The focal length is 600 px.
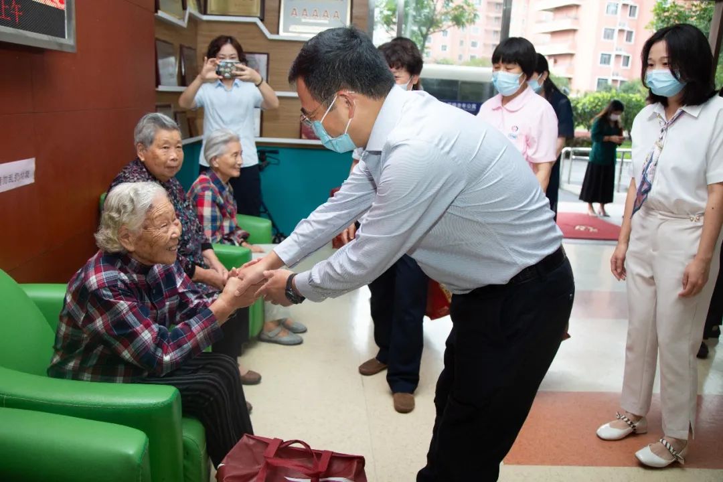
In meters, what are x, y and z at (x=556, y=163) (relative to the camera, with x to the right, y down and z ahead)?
(1.18, -0.47, 3.66)

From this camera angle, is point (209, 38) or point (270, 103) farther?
point (209, 38)

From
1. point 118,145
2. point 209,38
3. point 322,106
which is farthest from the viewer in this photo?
point 209,38

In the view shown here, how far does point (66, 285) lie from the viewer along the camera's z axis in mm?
2068

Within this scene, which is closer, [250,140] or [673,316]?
[673,316]

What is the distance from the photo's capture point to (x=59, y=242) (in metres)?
2.62

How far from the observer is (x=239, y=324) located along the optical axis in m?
2.84

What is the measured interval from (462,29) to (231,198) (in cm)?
381

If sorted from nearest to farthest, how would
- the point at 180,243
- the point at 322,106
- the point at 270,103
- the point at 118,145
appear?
the point at 322,106, the point at 180,243, the point at 118,145, the point at 270,103

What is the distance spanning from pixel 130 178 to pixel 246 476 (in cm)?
145

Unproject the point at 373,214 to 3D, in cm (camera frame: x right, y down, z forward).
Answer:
(3, -6, 139)

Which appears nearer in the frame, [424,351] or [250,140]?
[424,351]

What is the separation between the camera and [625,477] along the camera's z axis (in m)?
2.26

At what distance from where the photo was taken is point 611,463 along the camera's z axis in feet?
7.72

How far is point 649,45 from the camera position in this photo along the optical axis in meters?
2.19

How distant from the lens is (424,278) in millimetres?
2695

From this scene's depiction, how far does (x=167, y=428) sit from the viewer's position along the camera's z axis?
5.17ft

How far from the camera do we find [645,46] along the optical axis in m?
2.23

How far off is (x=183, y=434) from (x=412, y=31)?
4.94 m

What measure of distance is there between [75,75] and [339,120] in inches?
71.2

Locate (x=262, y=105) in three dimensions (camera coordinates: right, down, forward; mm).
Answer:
(-707, -971, 4328)

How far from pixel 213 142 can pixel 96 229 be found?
2.42ft

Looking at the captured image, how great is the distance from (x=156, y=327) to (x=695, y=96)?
1.93 m
